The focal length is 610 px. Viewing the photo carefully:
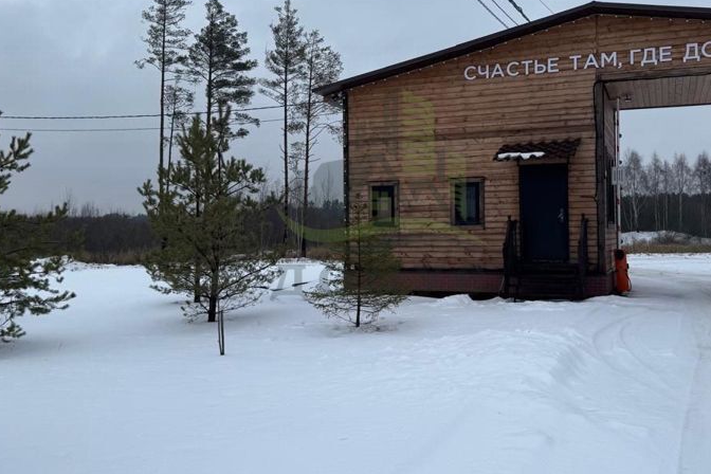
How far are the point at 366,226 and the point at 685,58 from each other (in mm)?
7341

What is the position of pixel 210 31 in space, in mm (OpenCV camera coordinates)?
(-7477, -10614, 31697)

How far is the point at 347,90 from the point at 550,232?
570 cm

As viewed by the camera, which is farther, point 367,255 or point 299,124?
point 299,124

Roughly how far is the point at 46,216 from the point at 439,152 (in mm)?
7797

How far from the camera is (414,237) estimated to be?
13.6 metres

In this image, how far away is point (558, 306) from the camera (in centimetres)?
1092

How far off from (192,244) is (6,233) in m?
2.45

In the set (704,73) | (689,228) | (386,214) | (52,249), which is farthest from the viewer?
(689,228)

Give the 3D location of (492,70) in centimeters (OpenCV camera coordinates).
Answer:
(297, -361, 1297)

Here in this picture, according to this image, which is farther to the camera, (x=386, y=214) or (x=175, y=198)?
(x=386, y=214)

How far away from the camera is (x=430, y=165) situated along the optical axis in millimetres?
13471

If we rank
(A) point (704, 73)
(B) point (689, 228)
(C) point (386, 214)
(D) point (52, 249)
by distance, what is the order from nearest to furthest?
(D) point (52, 249) → (A) point (704, 73) → (C) point (386, 214) → (B) point (689, 228)

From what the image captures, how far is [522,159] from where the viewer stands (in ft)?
39.5

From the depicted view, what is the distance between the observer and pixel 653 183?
231 ft

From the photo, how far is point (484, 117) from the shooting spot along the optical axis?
1307 centimetres

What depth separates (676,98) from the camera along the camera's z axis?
46.7ft

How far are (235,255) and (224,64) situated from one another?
2475cm

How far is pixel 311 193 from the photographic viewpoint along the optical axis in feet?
127

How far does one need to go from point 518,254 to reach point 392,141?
3.85 meters

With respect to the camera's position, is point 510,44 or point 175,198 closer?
point 175,198

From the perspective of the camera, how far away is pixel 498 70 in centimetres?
1290

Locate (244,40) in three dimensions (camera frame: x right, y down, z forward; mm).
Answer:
(-5824, -10376, 32397)
